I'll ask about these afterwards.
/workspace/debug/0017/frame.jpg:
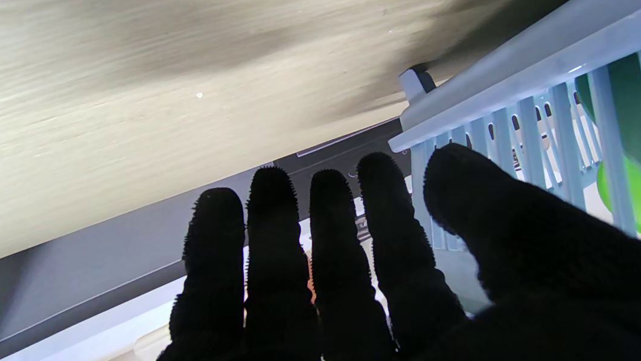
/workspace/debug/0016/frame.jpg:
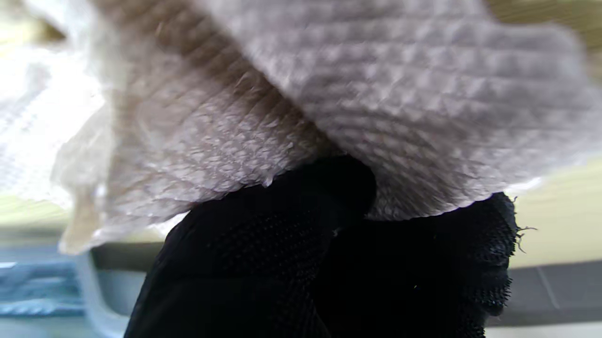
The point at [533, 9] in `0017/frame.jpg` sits 0.263 m from the camera.
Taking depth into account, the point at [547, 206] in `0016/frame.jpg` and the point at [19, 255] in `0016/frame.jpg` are 0.392 m apart.
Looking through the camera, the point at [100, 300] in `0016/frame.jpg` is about 0.176 m away.
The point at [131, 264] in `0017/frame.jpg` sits 0.494 m from the camera.
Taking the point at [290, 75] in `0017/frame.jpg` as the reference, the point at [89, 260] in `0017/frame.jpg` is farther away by 0.269 m.
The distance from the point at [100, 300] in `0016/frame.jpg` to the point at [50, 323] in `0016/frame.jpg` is 0.041 m.
